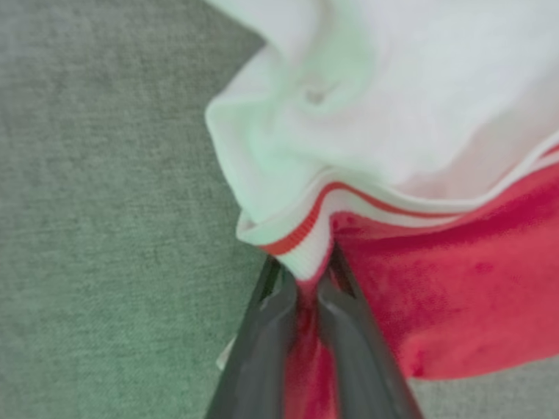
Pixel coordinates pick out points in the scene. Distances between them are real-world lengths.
distance from the spot at (106, 178) to the spot at (100, 117) is roughly 14 mm
Comparing the spot at (524, 395) with the spot at (100, 117), the nearer to the camera is the spot at (100, 117).
From the lens, the spot at (113, 24) is about 77 mm away.
Seen from the camera, the spot at (106, 178) lies at a depth of 87 mm.
The range from the camera to the spot at (29, 27) is 77 mm.
In camera coordinates, the spot at (90, 237) has a depth of 91 mm.
